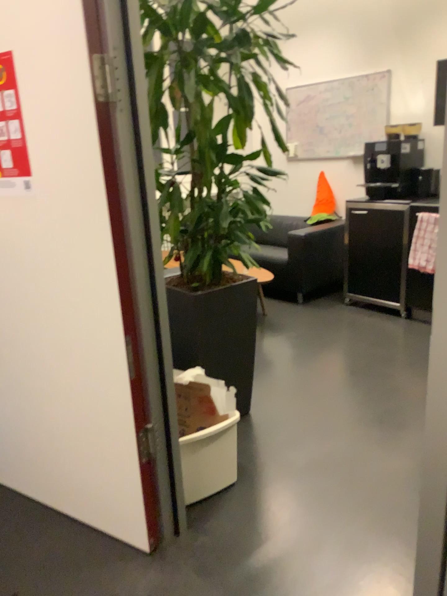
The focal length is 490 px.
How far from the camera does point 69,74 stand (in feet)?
4.39

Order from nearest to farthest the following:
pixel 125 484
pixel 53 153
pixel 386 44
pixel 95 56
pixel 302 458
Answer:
pixel 95 56, pixel 53 153, pixel 125 484, pixel 302 458, pixel 386 44

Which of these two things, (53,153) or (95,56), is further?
(53,153)

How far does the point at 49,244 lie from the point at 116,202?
0.31 meters

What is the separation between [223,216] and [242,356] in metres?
0.74

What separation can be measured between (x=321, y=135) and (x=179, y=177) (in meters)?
2.93

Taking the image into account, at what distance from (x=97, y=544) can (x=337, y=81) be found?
4.24 m

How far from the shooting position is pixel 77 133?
4.52 feet

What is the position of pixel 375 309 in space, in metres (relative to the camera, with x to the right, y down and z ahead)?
(1.27, 0.15, 4.09)

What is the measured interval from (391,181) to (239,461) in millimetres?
2716

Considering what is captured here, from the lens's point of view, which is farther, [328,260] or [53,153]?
[328,260]

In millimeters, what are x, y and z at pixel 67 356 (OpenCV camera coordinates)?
(-533, 223, 1684)

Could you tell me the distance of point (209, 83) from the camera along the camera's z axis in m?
2.10

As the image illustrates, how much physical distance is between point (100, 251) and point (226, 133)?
119cm

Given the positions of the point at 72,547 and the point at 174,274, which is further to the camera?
the point at 174,274

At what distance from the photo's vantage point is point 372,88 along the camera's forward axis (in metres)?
4.28

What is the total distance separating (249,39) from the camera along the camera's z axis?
2152 millimetres

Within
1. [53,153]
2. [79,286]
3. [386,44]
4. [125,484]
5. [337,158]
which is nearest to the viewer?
[53,153]

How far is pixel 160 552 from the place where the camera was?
173 cm

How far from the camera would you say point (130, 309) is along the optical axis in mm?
1523

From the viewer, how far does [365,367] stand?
3.06m

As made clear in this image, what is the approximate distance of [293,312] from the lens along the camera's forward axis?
415 centimetres

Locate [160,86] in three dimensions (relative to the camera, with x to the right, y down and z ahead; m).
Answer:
(-0.27, -0.89, 2.12)
